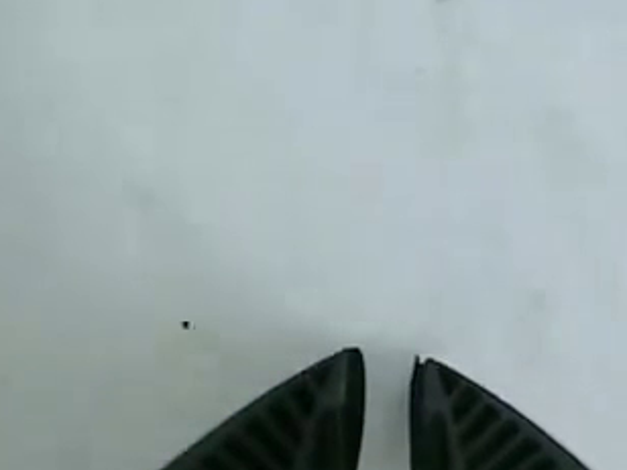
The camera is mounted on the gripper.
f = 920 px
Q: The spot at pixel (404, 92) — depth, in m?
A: 0.139 m
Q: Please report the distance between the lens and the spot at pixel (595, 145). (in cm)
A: 13.8 cm
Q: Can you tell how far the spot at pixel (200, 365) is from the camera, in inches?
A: 5.8 in
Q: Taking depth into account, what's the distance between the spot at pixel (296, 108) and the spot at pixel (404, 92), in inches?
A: 0.6 in
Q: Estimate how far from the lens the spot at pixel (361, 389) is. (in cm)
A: 13.5 cm
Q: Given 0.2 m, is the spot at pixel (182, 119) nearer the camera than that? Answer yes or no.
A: yes
